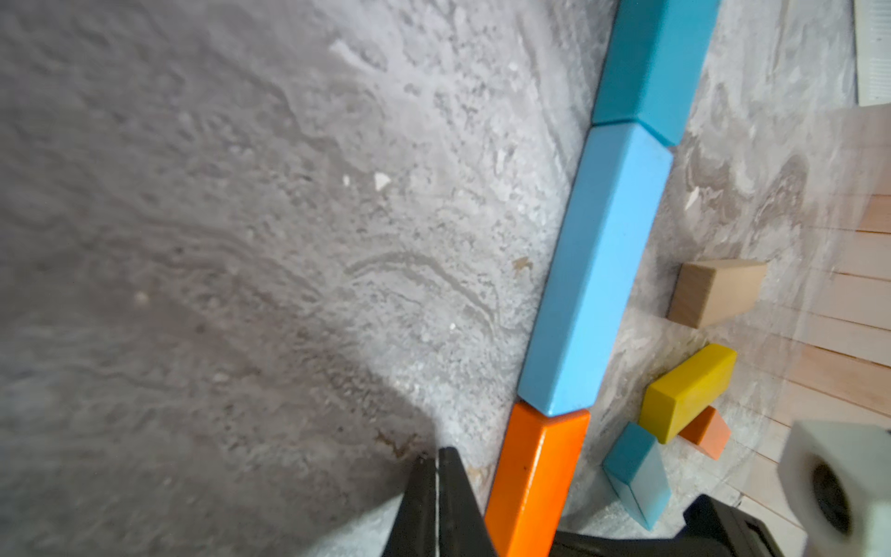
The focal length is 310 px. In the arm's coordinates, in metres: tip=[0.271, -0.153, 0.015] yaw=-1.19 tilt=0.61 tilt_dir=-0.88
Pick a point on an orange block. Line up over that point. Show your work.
Orange block: pixel (543, 442)
Where the gripper would land: (433, 456)
Error right in the picture ≈ 0.033 m
Error up in the picture ≈ 0.001 m
Picture right, in the arm's axes = (cos(yaw), sin(yaw)) = (cos(-1.19), sin(-1.19)) = (0.372, -0.928)
Picture up, in the arm's axes = (-sin(yaw), cos(yaw)) = (0.928, 0.372)
Move = error right * picture right + error up * picture up = 0.033 * (0.372, -0.928) + 0.001 * (0.928, 0.372) = (0.013, -0.030) m
Goal = tip + move = (0.271, -0.153) + (0.013, -0.030) = (0.284, -0.183) m
Distance to move = sqrt(0.013^2 + (-0.030)^2) = 0.033 m
Lined up already (within 0.02 m)? 0.033 >= 0.02, so no
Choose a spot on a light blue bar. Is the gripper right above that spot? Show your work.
Light blue bar: pixel (626, 161)
Where the gripper would land: (433, 456)
Error right in the picture ≈ 0.055 m
Error up in the picture ≈ 0.081 m
Picture right, in the arm's axes = (cos(yaw), sin(yaw)) = (cos(-1.19), sin(-1.19)) = (0.372, -0.928)
Picture up, in the arm's axes = (-sin(yaw), cos(yaw)) = (0.928, 0.372)
Move = error right * picture right + error up * picture up = 0.055 * (0.372, -0.928) + 0.081 * (0.928, 0.372) = (0.096, -0.021) m
Goal = tip + move = (0.271, -0.153) + (0.096, -0.021) = (0.367, -0.174) m
Distance to move = sqrt(0.096^2 + (-0.021)^2) = 0.098 m
Lined up (within 0.02 m)? 0.098 >= 0.02, so no
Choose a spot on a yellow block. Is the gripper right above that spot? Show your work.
Yellow block: pixel (682, 393)
Where the gripper would land: (433, 456)
Error right in the picture ≈ 0.150 m
Error up in the picture ≈ -0.028 m, ignoring height (the point only appears above the landing spot because of the viewpoint)
Picture right, in the arm's axes = (cos(yaw), sin(yaw)) = (cos(-1.19), sin(-1.19)) = (0.372, -0.928)
Picture up, in the arm's axes = (-sin(yaw), cos(yaw)) = (0.928, 0.372)
Move = error right * picture right + error up * picture up = 0.150 * (0.372, -0.928) + (-0.028) * (0.928, 0.372) = (0.030, -0.150) m
Goal = tip + move = (0.271, -0.153) + (0.030, -0.150) = (0.301, -0.303) m
Distance to move = sqrt(0.030^2 + (-0.150)^2) = 0.153 m
Lined up (within 0.02 m)? 0.153 >= 0.02, so no
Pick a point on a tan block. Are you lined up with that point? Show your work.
Tan block: pixel (719, 285)
Where the gripper would land: (433, 456)
Error right in the picture ≈ 0.157 m
Error up in the picture ≈ 0.030 m
Picture right, in the arm's axes = (cos(yaw), sin(yaw)) = (cos(-1.19), sin(-1.19)) = (0.372, -0.928)
Picture up, in the arm's axes = (-sin(yaw), cos(yaw)) = (0.928, 0.372)
Move = error right * picture right + error up * picture up = 0.157 * (0.372, -0.928) + 0.030 * (0.928, 0.372) = (0.086, -0.135) m
Goal = tip + move = (0.271, -0.153) + (0.086, -0.135) = (0.357, -0.288) m
Distance to move = sqrt(0.086^2 + (-0.135)^2) = 0.160 m
Lined up (within 0.02 m)? 0.160 >= 0.02, so no
